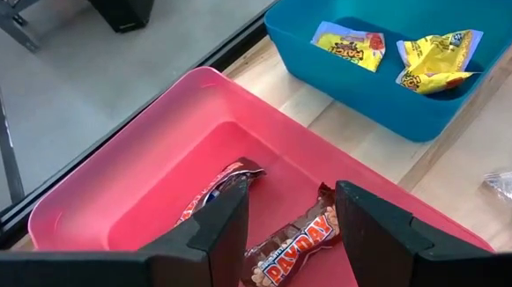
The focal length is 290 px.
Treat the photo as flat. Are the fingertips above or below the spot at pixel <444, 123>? below
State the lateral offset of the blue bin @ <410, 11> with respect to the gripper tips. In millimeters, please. right: 130 mm
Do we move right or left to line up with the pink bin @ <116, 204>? left
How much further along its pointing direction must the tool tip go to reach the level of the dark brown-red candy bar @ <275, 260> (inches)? 2.0 in
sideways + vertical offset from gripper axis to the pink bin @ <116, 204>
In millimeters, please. left: 153 mm, down: 91 mm
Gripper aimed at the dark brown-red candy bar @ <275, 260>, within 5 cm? no
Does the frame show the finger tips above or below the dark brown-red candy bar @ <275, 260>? above
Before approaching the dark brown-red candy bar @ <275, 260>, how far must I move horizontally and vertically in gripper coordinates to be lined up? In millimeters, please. left: 5 mm, down: 78 mm
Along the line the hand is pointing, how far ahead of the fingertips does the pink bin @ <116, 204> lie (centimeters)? 13.5 cm
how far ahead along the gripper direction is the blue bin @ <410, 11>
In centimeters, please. 21.0 cm
